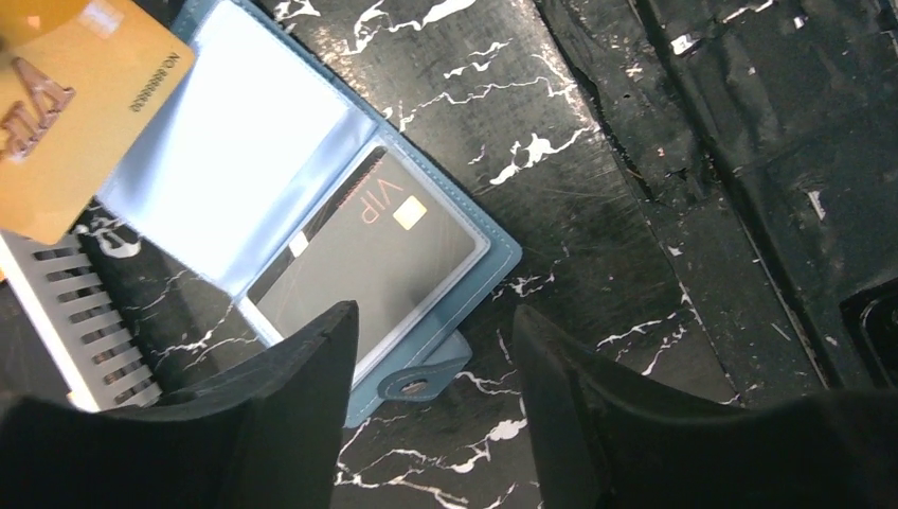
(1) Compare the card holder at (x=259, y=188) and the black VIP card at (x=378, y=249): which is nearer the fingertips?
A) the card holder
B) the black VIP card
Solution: B
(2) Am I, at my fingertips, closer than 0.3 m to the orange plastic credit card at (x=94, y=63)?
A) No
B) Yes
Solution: B
